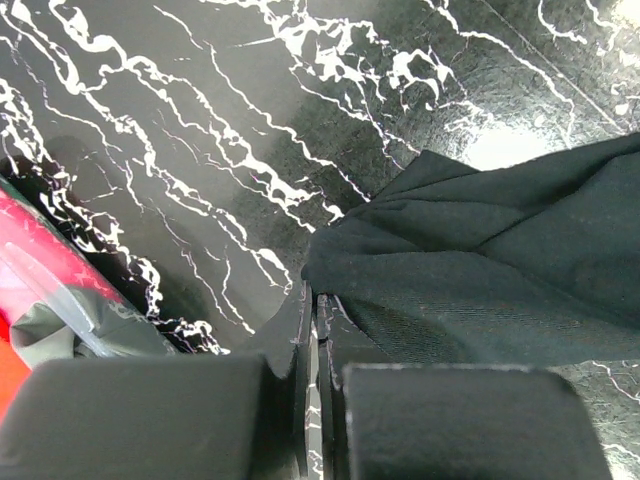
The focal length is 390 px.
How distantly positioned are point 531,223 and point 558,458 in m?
0.272

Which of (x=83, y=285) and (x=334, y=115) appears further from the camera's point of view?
(x=83, y=285)

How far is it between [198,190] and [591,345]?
31.6 cm

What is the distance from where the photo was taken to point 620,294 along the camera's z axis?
0.826 feet

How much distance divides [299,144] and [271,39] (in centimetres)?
8.2

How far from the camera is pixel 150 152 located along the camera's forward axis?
1.122 ft

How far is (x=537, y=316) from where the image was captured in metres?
0.237

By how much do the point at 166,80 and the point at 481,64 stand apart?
0.813 feet

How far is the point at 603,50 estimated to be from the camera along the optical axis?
25.0 centimetres

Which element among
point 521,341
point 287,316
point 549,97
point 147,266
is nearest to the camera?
point 287,316

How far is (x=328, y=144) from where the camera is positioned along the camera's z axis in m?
0.304

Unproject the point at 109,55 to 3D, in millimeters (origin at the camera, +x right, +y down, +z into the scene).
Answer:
(-183, -162, 332)

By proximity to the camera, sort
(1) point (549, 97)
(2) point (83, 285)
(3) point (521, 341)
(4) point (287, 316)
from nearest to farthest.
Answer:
(4) point (287, 316) < (3) point (521, 341) < (1) point (549, 97) < (2) point (83, 285)

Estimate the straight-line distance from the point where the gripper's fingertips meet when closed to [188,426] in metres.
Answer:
0.114

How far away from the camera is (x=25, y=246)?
0.340 m

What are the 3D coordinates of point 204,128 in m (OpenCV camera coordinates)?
(-0.098, -0.097, 0.326)

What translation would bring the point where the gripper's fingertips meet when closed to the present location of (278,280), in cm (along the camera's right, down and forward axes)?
(-3.5, 1.3, 18.9)

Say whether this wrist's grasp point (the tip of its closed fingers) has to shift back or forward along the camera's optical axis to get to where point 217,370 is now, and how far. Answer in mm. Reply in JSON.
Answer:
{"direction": "back", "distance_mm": 108}

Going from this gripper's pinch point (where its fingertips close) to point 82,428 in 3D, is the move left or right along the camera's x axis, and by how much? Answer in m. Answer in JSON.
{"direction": "left", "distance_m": 0.017}

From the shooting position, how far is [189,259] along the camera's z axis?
355 millimetres

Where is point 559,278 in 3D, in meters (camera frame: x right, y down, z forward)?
(0.160, 0.023, 0.260)

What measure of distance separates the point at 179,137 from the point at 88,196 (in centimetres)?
11.5

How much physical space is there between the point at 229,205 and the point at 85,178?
0.149 metres

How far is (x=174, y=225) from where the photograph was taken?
0.351 metres

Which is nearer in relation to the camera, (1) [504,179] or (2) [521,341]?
(2) [521,341]

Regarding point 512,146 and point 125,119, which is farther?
point 125,119

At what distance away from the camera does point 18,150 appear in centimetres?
37.5
